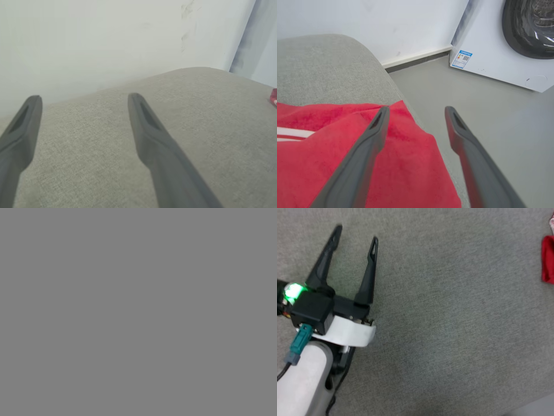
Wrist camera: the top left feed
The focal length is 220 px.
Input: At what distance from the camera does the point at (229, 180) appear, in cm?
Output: ~22.5 cm
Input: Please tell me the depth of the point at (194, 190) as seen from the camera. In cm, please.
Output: ~6.7 cm
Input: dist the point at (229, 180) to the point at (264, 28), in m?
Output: ~0.958 m
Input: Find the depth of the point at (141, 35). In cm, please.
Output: ~59.1 cm
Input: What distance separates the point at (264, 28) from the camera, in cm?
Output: ~98.4 cm
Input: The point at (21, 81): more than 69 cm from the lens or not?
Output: no
